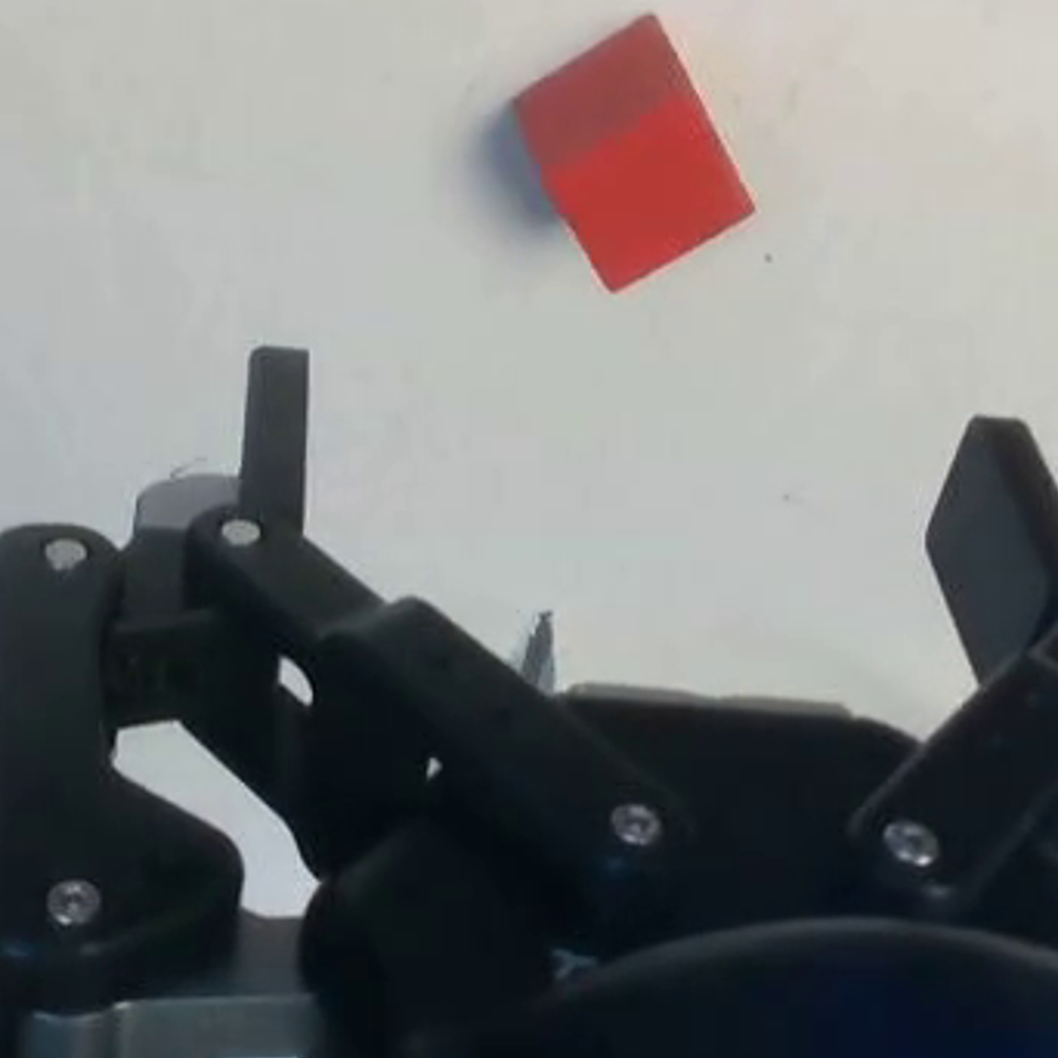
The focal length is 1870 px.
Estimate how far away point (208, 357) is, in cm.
63.1
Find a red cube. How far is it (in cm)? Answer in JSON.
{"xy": [635, 150], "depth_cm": 54.2}
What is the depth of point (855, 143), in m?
0.605
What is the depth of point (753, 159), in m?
0.605
